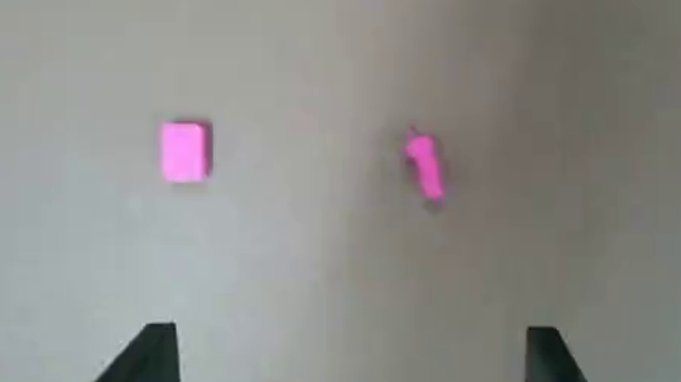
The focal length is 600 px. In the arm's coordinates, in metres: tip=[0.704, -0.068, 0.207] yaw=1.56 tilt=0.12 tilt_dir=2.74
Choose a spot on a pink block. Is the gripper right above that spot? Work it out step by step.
Pink block: at (186, 141)
Spot straight below the gripper: (364, 220)
Gap right in the image ≈ -0.105 m
Gap up in the image ≈ 0.048 m
Image right, in the arm's axes = (cos(yaw), sin(yaw)) = (cos(1.56), sin(1.56)) = (0.011, 1.000)
Image up, in the arm's axes = (-sin(yaw), cos(yaw)) = (-1.000, 0.011)
Move = gap right × image right + gap up × image up = -0.105 × (0.011, 1.000) + 0.048 × (-1.000, 0.011) = (-0.049, -0.104) m
Target = tip + move = (0.704, -0.068) + (-0.049, -0.104) = (0.655, -0.172) m
Length of the move = √((-0.049)² + (-0.104)²) = 0.115 m
Lined up (within 0.02 m)? 0.115 ≥ 0.02, so no
